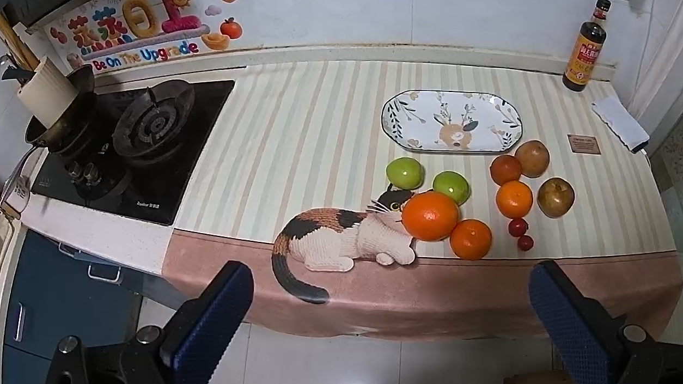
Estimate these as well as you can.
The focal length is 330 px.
Looking at the large orange at pixel <513, 196> and the dark bottle at pixel <592, 34>, what sits nearer the lens is the large orange.
The depth of the flower-and-deer patterned plate at pixel <425, 120> is 65.3 cm.
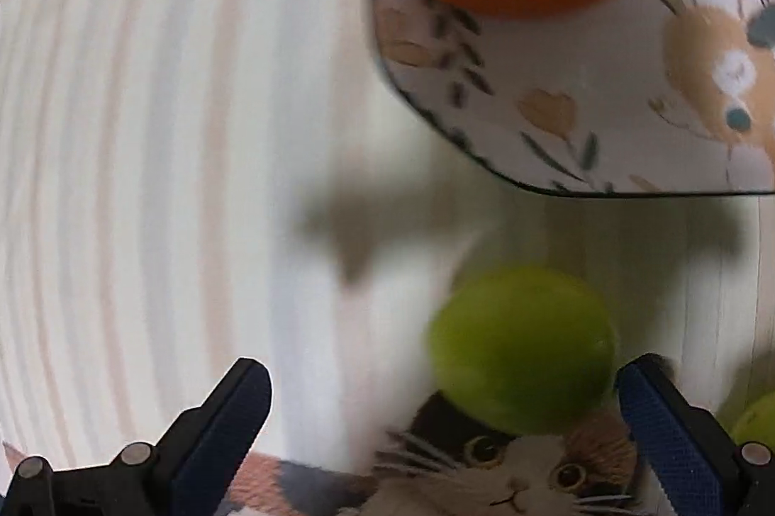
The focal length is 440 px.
Looking at the deer-print plate at pixel <697, 79> and the green apple at pixel <524, 344>, what sits nearer the lens is the green apple.
